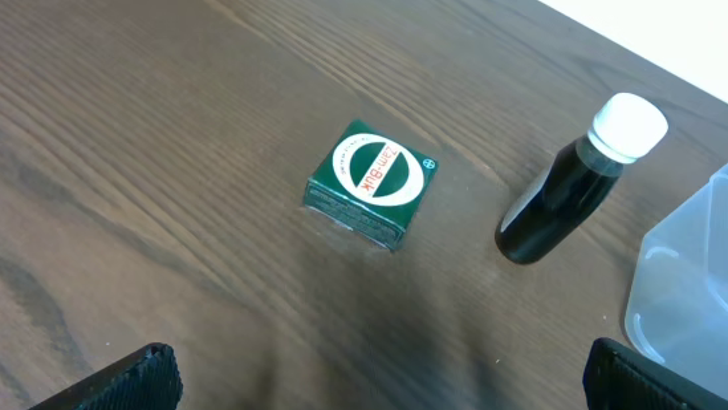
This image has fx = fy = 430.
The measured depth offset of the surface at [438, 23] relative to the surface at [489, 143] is 9.9 cm.
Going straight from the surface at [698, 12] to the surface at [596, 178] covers 41.2 cm.
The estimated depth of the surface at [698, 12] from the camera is 47.2 cm.
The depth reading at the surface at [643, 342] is 25.7 cm.
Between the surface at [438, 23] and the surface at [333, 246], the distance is 29.9 cm.
